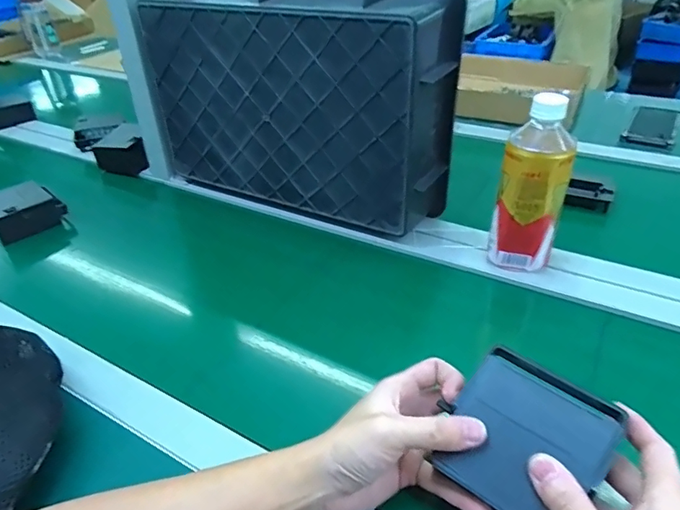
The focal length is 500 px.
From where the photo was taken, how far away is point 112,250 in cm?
96.9

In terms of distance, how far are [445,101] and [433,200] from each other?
12.0 cm

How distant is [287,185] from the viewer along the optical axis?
2.135 ft

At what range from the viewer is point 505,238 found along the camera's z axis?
0.536m

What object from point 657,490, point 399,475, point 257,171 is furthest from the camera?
point 257,171

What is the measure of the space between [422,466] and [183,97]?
0.561 m

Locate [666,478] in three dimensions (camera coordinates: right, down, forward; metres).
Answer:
(0.176, 0.121, 0.272)

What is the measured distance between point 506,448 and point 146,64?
25.51 inches

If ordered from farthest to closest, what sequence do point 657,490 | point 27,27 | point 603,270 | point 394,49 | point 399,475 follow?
point 27,27 > point 603,270 > point 394,49 > point 399,475 > point 657,490

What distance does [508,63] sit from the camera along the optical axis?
1168mm

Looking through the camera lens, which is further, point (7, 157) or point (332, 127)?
point (7, 157)

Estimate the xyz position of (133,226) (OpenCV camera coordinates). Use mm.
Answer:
(-389, -53, 923)

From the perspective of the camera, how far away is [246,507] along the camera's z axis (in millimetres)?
296

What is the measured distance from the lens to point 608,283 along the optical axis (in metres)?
0.536

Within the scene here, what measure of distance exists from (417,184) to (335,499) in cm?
35.6

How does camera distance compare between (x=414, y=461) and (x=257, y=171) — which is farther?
(x=257, y=171)

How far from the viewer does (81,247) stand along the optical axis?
94.8cm

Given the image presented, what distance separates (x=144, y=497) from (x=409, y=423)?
165mm

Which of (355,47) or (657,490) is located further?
(355,47)

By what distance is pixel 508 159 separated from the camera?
20.17 inches

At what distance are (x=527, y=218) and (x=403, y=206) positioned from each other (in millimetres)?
132

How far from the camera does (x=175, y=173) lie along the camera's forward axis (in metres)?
0.771

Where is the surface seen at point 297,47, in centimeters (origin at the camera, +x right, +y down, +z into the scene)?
(-4.6, -22.4, 53.8)
